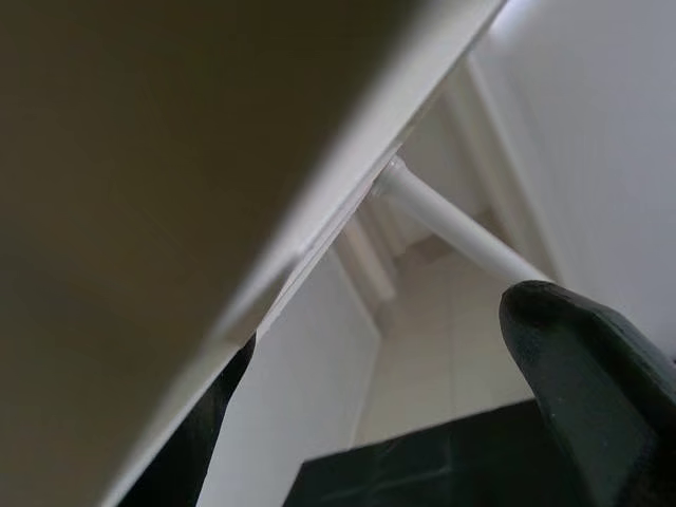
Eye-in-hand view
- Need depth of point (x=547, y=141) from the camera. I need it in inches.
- 32.6 in
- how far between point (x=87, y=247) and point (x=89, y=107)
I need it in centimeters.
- 1.9 cm
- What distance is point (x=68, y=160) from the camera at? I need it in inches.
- 2.3 in
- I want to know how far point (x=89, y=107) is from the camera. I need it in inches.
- 2.3 in
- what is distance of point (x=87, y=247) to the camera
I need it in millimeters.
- 60 mm
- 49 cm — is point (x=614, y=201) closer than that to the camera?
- no
